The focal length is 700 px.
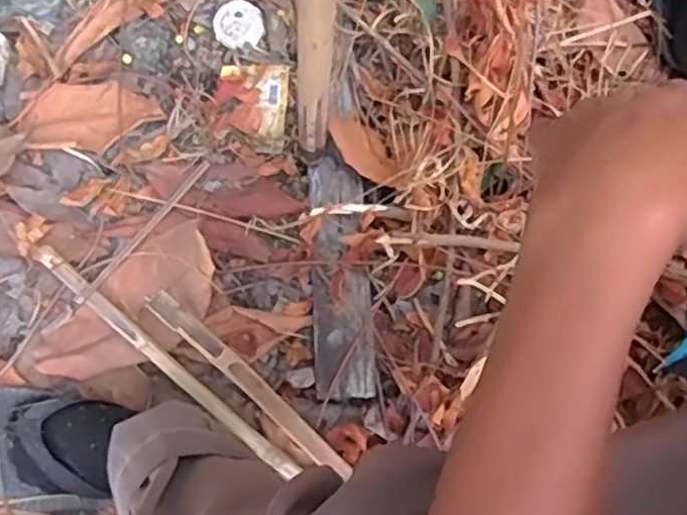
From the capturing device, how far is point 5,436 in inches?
28.70

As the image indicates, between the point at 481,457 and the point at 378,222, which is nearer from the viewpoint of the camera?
the point at 481,457

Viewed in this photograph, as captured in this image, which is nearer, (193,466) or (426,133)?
(193,466)

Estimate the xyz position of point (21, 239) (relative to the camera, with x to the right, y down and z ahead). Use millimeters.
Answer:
(-343, -19, 765)

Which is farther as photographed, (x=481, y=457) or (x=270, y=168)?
(x=270, y=168)

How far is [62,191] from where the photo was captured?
801mm

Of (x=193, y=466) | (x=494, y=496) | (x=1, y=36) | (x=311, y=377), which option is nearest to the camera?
(x=494, y=496)

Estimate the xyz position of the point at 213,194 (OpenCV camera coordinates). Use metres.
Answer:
(-0.143, -0.070, 0.774)

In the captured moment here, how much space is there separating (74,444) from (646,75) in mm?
747

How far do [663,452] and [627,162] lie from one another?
0.771 ft

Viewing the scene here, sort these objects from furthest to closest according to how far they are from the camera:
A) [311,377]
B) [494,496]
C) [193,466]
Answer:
[311,377] → [193,466] → [494,496]

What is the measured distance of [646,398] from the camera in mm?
693

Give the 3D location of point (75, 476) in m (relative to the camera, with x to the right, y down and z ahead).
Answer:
(-0.260, 0.212, 0.698)

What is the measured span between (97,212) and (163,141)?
0.106 meters

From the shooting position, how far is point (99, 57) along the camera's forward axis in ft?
2.687

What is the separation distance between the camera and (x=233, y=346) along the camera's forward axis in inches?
29.72

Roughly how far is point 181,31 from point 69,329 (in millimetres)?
365

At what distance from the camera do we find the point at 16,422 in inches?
28.26

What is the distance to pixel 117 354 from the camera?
754 millimetres

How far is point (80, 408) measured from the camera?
71.1 cm

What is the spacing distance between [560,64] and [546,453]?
643 millimetres

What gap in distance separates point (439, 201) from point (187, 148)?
29.2 cm

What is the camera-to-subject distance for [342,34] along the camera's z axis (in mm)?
798
